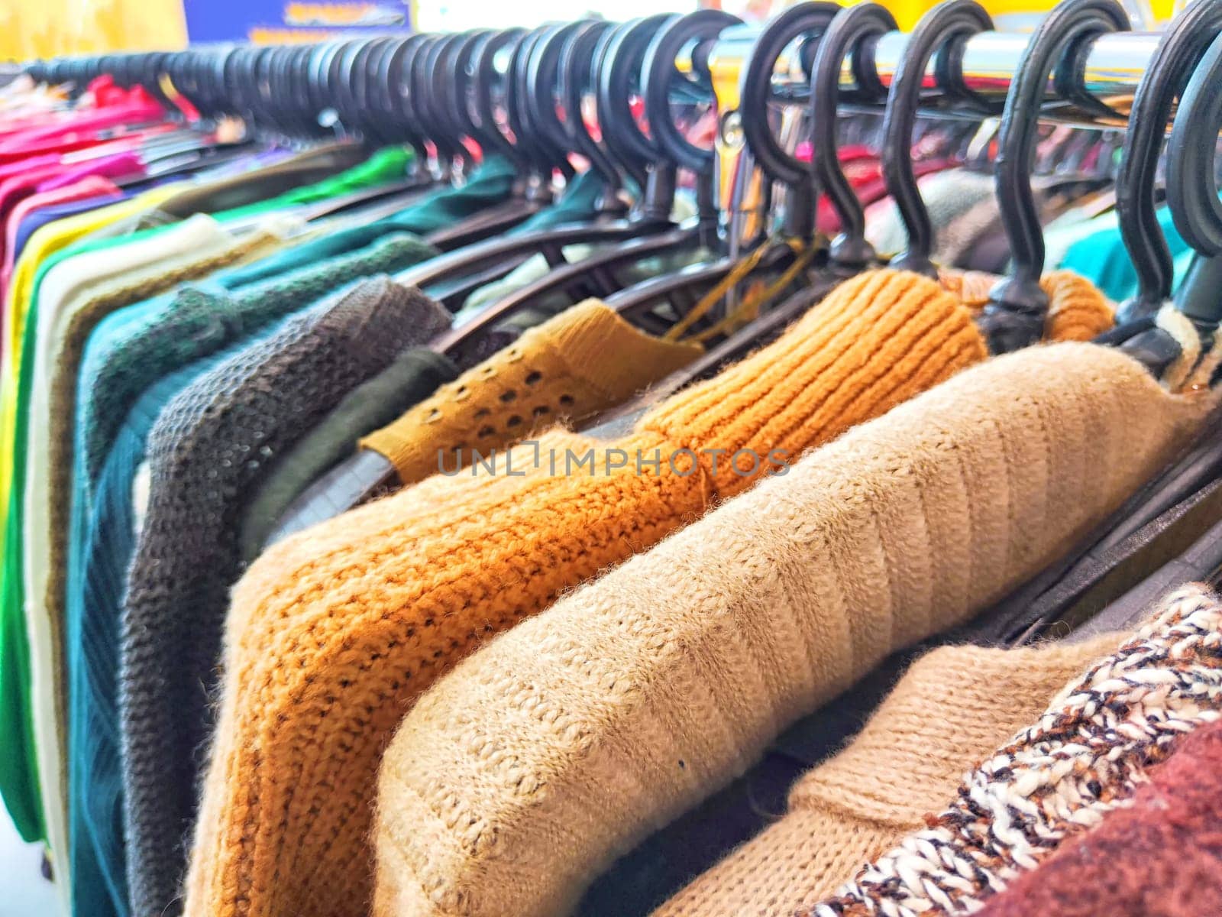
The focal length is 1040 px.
how far away is the green clothing seen at (340, 438) from the camera in this shot
Answer in inches. Digits only. Answer: 20.5
Work out whether the black plastic hanger seen at (373, 464) or the red garment seen at (869, 187) is the more distant one. Answer: red garment
From the green clothing seen at (340, 438), how far is the red garment seen at (869, 187)? Answer in inches. Digits only. Answer: 25.7
